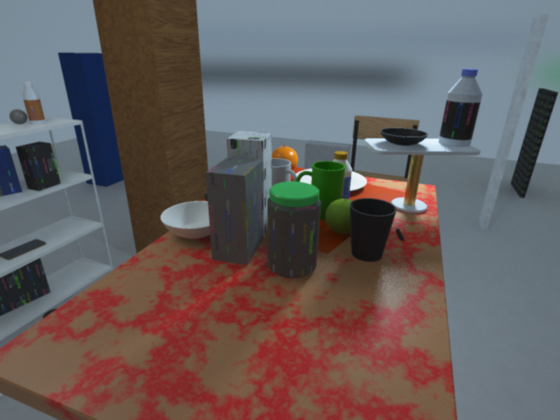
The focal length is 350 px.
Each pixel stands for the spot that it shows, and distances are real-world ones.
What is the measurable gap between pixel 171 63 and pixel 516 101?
220.6 centimetres

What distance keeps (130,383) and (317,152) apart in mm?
2381

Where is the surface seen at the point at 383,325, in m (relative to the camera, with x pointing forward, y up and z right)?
(0.479, -0.157, 0.140)

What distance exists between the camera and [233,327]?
47.2 centimetres

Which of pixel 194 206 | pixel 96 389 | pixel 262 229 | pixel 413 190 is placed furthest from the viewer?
pixel 413 190

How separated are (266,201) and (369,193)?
355 mm

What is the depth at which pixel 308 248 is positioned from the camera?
55.5 centimetres

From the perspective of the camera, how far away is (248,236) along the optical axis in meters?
0.593

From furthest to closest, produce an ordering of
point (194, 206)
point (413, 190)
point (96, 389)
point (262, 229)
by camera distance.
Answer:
point (413, 190) → point (194, 206) → point (262, 229) → point (96, 389)

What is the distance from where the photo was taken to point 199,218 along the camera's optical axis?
755 mm

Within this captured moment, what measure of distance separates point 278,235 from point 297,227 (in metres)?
0.033

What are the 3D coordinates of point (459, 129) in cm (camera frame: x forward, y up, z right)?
(76.4, 17.3, 38.8)

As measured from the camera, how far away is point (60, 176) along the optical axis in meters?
1.550

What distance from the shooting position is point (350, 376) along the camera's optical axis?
403 mm

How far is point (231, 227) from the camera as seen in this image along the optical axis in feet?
1.926

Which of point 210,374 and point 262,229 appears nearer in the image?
point 210,374

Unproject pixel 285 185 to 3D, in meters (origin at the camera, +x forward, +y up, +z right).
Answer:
(0.567, 0.039, 0.008)

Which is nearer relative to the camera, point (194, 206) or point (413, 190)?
point (194, 206)

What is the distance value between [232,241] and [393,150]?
0.388 meters

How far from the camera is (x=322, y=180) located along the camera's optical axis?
74.3cm

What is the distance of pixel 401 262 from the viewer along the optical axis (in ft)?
2.049

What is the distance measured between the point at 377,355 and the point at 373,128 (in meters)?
2.172

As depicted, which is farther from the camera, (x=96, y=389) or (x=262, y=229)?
(x=262, y=229)
